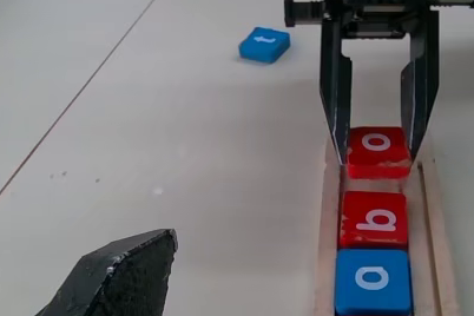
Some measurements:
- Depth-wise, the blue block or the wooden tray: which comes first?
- the wooden tray
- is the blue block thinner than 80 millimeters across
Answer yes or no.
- yes
